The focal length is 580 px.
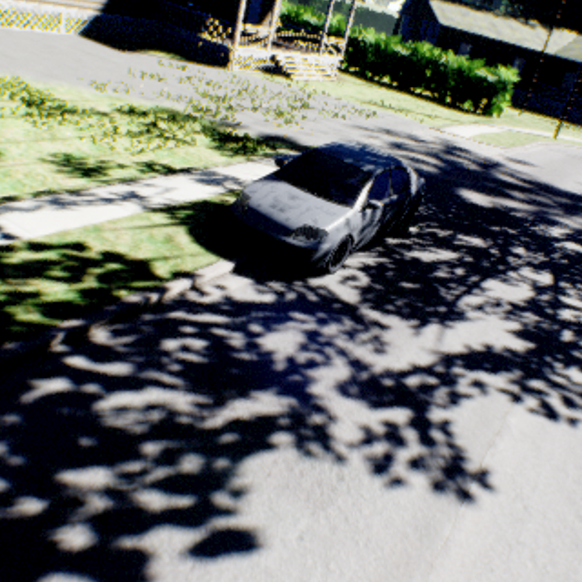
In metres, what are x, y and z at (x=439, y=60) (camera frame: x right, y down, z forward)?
(9.15, -14.20, 33.85)

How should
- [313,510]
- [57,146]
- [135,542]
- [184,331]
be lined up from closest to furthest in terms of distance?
[135,542]
[313,510]
[184,331]
[57,146]

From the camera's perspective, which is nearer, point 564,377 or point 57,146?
point 564,377

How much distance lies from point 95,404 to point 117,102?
492 inches

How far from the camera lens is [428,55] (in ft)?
116

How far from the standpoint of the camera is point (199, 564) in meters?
4.73

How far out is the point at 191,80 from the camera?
21665mm

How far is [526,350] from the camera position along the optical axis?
882 centimetres

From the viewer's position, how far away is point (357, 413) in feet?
21.9

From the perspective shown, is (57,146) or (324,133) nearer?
(57,146)

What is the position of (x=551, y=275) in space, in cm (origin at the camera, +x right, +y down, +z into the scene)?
(553, -36, 1192)

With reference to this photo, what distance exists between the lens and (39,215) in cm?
899

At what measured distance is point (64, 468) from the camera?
5.26 meters

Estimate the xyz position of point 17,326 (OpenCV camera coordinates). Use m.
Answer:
(-2.92, 0.34, 6.59)

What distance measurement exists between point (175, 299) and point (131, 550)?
3.76 metres

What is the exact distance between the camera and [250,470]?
18.5 ft

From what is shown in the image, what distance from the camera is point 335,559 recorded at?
16.4 ft

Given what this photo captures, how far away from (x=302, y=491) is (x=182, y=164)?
9020 mm

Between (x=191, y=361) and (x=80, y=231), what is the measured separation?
10.6 ft

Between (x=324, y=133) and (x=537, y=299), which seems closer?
(x=537, y=299)

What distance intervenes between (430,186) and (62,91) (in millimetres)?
10477

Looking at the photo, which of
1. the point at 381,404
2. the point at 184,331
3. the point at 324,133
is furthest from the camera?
the point at 324,133

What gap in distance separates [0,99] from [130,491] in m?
12.2
